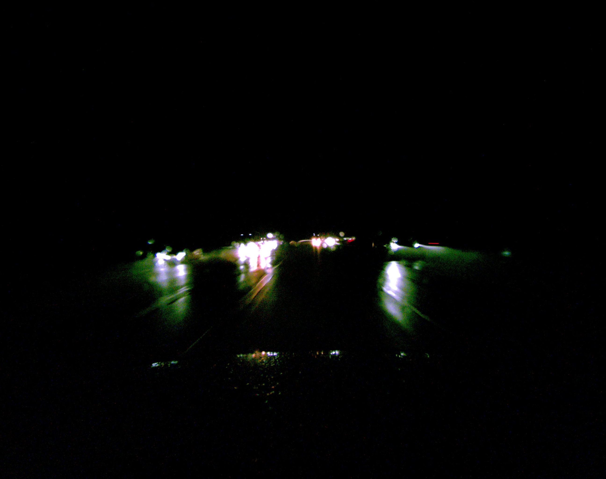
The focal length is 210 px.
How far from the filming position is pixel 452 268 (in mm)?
10590

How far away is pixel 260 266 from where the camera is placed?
13.5 m

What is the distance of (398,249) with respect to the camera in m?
18.1

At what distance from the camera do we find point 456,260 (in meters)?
14.3

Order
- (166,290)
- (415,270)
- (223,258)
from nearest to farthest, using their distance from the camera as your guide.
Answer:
(166,290) < (415,270) < (223,258)

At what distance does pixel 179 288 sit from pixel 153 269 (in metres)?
9.44

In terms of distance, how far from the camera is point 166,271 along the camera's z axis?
13037 millimetres

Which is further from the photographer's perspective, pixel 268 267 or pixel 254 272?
pixel 268 267

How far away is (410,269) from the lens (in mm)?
10887

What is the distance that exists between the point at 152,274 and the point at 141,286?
372 centimetres

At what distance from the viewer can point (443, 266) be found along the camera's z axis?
1171cm

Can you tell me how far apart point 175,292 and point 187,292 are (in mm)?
520

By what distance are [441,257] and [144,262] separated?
87.7ft

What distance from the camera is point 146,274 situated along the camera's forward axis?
12172 mm

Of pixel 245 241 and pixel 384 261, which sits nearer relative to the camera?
pixel 384 261

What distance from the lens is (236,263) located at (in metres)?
15.3

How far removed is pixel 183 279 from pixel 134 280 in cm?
276

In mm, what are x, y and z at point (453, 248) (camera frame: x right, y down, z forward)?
(11531, 532, 16440)

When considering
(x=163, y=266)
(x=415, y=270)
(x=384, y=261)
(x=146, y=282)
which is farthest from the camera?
(x=163, y=266)

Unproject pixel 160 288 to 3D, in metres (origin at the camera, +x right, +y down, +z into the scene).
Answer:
(-5.39, 1.74, 7.97)

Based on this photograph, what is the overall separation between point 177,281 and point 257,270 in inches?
158

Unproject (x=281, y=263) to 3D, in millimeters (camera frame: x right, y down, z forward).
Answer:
(-1589, 1542, 15063)

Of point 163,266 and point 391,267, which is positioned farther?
point 163,266
